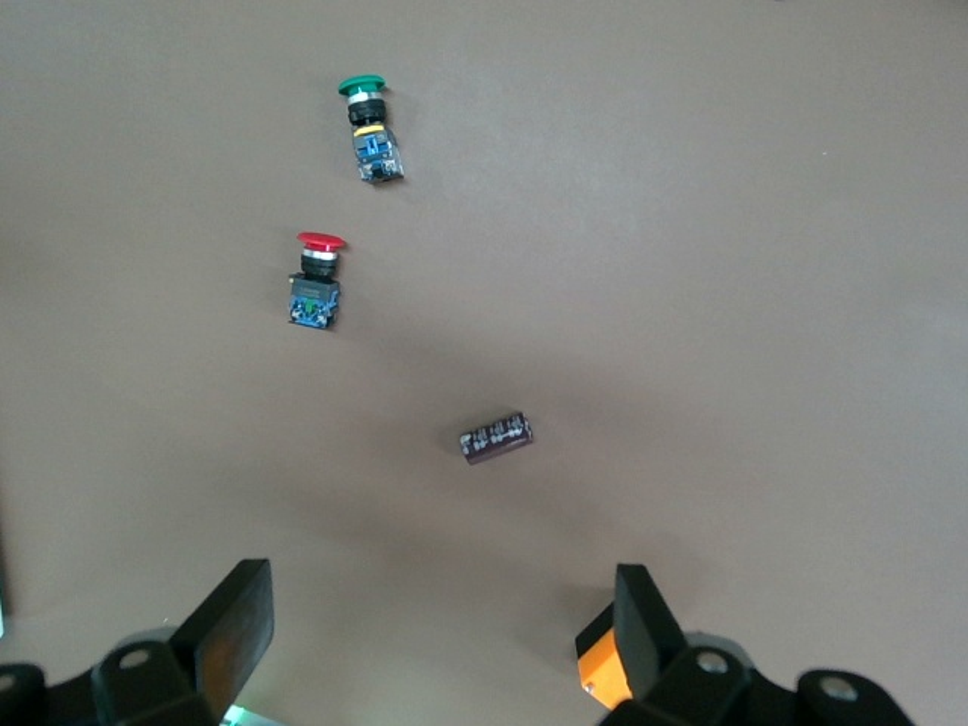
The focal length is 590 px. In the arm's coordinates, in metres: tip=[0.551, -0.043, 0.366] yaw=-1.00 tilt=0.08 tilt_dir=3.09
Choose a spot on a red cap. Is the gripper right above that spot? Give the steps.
Red cap: at (321, 242)
Where the gripper would land: (490, 357)
Gap right in the picture: about -0.137 m
Gap up in the picture: about 0.103 m
Picture right, in the arm's axes = (cos(yaw), sin(yaw)) = (cos(-1.00), sin(-1.00)) = (0.540, -0.841)
Picture up, in the arm's axes = (-sin(yaw), cos(yaw)) = (0.841, 0.540)
Move = gap right * picture right + gap up * picture up = -0.137 * (0.540, -0.841) + 0.103 * (0.841, 0.540) = (0.013, 0.171) m
New position = tip + move = (0.551, -0.043) + (0.013, 0.171) = (0.564, 0.128) m
Distance to move = sqrt(0.013^2 + 0.171^2) = 0.171 m
Lined up (within 0.02 m)? 0.171 >= 0.02, so no
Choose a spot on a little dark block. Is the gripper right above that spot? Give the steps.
Little dark block: at (505, 434)
Where the gripper would land: (490, 357)
Gap right in the picture: about 0.014 m
Gap up in the picture: about -0.065 m
Picture right, in the arm's axes = (cos(yaw), sin(yaw)) = (cos(-1.00), sin(-1.00)) = (0.540, -0.841)
Picture up, in the arm's axes = (-sin(yaw), cos(yaw)) = (0.841, 0.540)
Move = gap right * picture right + gap up * picture up = 0.014 * (0.540, -0.841) + (-0.065) * (0.841, 0.540) = (-0.047, -0.047) m
New position = tip + move = (0.551, -0.043) + (-0.047, -0.047) = (0.504, -0.090) m
Distance to move = sqrt((-0.047)^2 + (-0.047)^2) = 0.066 m
Lined up (within 0.02 m)? 0.066 >= 0.02, so no
